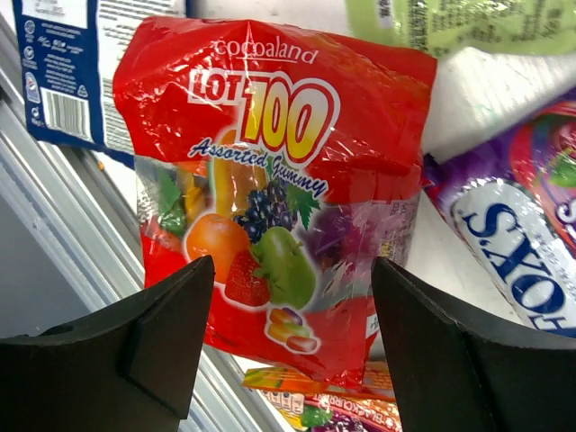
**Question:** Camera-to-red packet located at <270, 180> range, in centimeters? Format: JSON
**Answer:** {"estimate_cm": 14.2}

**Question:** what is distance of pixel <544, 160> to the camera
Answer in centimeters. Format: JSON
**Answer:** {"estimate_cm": 14.0}

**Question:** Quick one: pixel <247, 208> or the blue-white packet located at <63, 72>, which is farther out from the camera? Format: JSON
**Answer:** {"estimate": "blue-white packet located at <63, 72>"}

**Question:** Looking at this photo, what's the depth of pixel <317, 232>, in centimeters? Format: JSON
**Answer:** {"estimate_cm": 14.1}

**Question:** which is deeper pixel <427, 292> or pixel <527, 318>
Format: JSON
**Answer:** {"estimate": "pixel <527, 318>"}

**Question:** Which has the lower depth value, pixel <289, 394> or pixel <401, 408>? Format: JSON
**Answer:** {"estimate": "pixel <401, 408>"}

